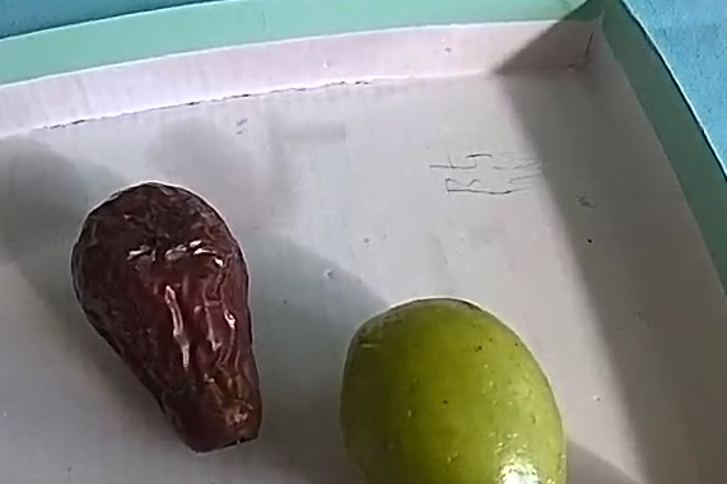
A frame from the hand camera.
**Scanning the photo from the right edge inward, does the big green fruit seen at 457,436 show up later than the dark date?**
no

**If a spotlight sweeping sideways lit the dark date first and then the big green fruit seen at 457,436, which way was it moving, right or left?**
right

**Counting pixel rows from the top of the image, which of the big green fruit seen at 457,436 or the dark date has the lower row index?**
the dark date

